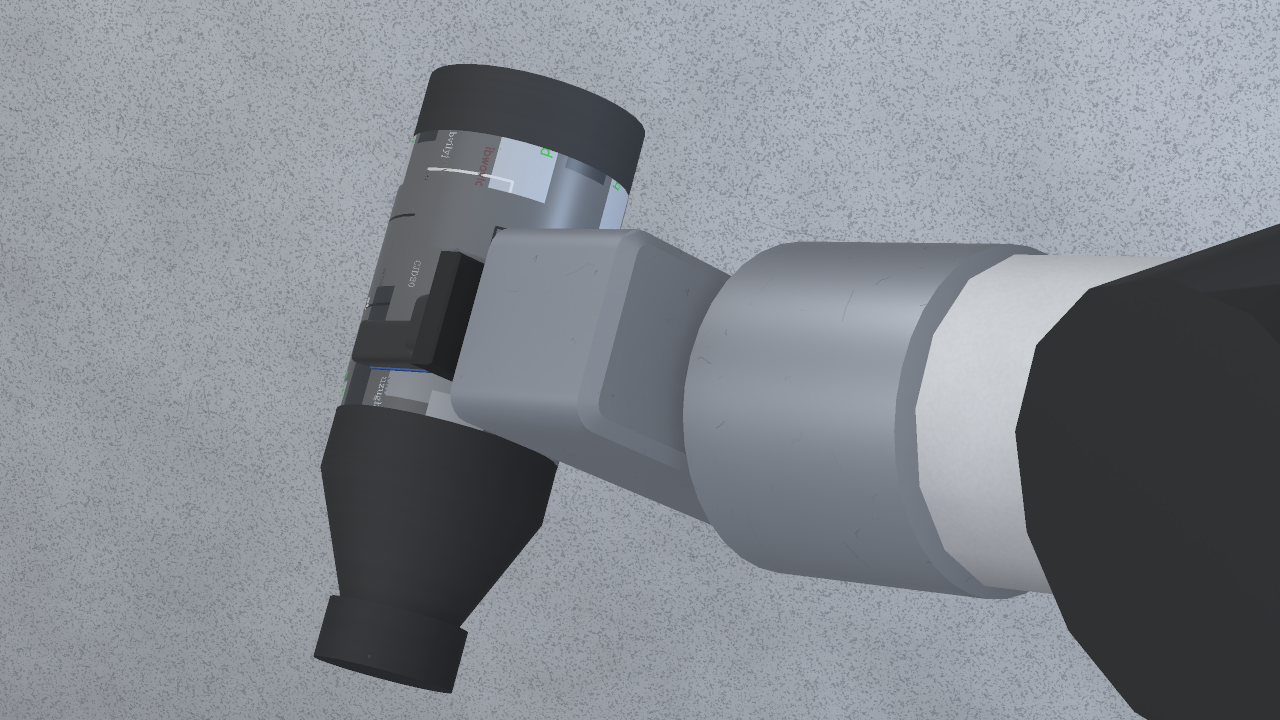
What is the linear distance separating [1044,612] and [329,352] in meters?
0.320

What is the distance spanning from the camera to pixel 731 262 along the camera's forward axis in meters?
1.115

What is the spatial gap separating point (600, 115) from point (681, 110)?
1.659 feet

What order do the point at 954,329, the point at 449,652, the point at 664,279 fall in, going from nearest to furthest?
the point at 954,329, the point at 664,279, the point at 449,652

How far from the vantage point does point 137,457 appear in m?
1.248

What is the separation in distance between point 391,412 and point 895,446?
0.139 m

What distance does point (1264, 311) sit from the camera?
40.0 cm

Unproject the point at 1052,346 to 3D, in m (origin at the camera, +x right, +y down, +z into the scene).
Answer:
(0.064, -0.002, 0.437)

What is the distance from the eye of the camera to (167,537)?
4.137 feet

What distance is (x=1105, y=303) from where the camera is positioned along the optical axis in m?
0.424

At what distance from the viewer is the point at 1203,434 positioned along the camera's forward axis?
41.4 centimetres

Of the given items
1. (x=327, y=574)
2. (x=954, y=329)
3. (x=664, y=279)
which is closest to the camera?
(x=954, y=329)

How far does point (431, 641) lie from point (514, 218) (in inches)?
3.51

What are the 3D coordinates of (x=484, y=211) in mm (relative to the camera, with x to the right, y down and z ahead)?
(-32, -31, 581)

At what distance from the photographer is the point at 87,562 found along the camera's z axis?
50.45 inches

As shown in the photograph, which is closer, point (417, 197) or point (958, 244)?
point (958, 244)

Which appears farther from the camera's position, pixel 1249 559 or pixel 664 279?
pixel 664 279

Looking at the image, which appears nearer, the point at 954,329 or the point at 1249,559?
the point at 1249,559

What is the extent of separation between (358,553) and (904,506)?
14.6 centimetres

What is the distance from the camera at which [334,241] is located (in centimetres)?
116.9

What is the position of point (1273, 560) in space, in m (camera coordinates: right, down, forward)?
(0.092, 0.029, 0.409)

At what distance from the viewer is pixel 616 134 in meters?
0.595
